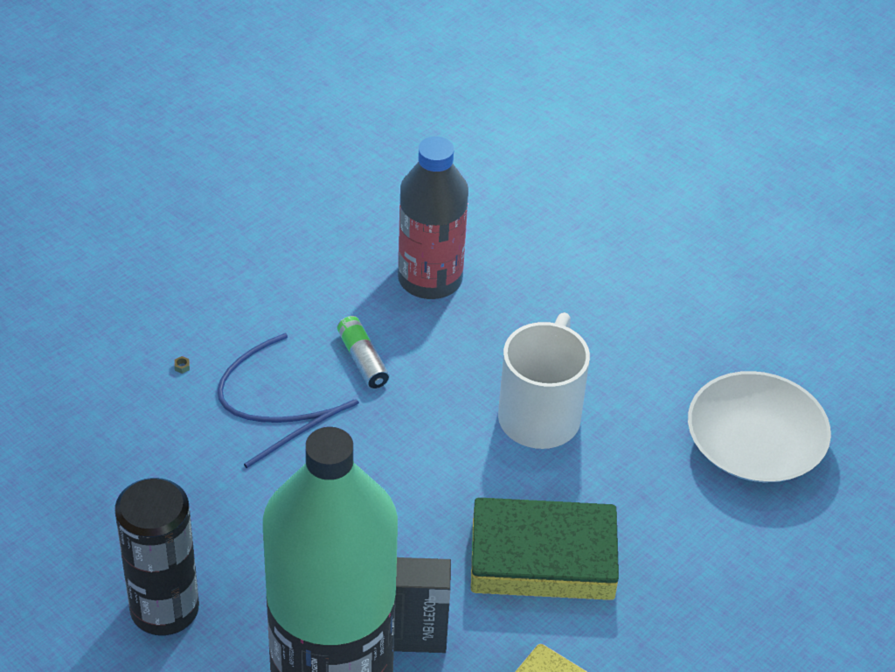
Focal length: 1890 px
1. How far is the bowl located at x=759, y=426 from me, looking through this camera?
The camera is 160 centimeters from the bowl located at x=759, y=426.
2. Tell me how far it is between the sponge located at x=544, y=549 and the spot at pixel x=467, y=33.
Roughly 67 centimeters in a straight line.
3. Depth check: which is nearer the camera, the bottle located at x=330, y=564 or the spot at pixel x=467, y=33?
The bottle located at x=330, y=564 is in front.
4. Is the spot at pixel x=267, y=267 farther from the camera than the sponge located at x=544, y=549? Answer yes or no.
Yes
